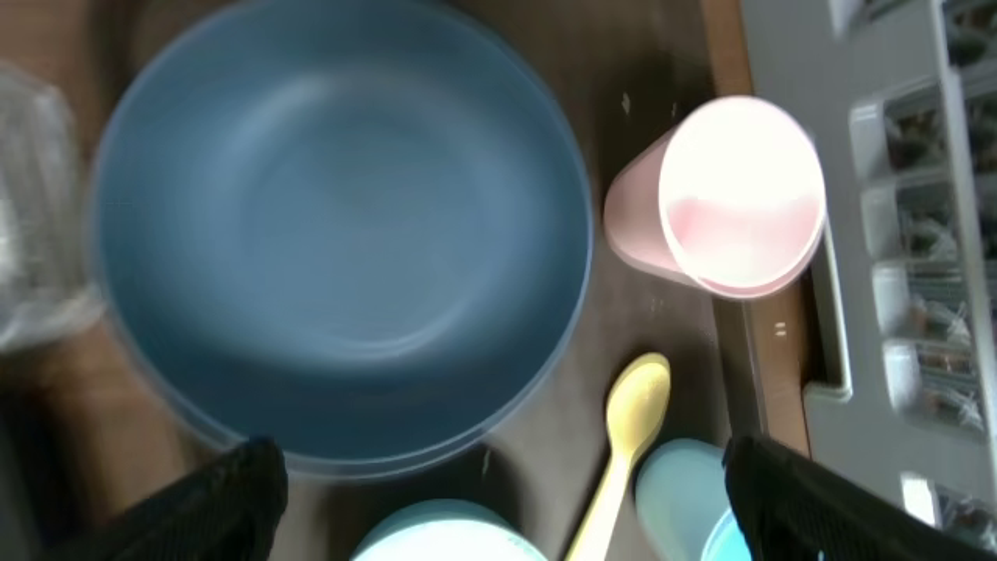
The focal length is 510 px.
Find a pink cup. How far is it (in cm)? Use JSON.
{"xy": [714, 201], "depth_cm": 24.8}
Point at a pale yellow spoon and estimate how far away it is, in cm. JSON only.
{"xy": [642, 388], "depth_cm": 27.5}
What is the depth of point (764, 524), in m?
0.079
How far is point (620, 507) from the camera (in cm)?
28.7
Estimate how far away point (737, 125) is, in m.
0.212
